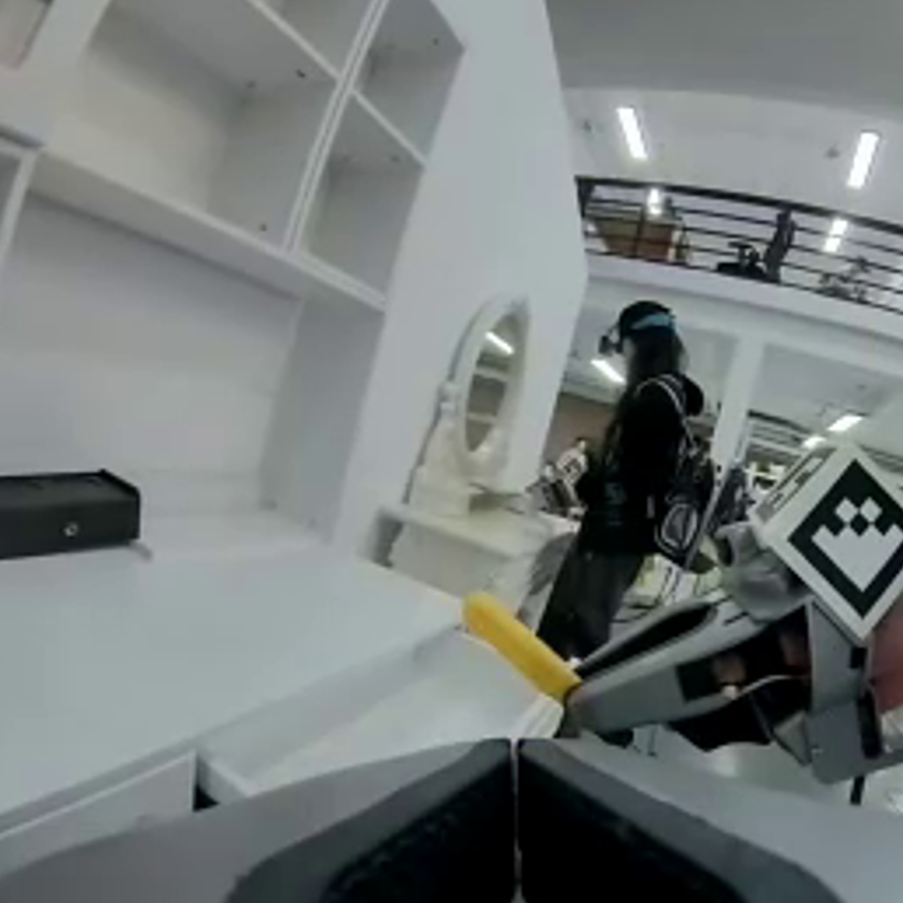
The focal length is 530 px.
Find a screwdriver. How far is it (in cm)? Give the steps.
Position in the image: (519, 645)
Endpoints: (465, 598), (569, 692)
Apparent size = sqrt((569 - 465)**2 + (692 - 598)**2) = 140 px
Actual size ~ 7.3 cm
Depth = focal length * actual size / apparent size = 530 * 7.3 / 140 = 27.6 cm
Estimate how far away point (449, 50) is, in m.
0.937
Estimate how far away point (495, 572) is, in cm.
149.7
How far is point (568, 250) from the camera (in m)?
2.423
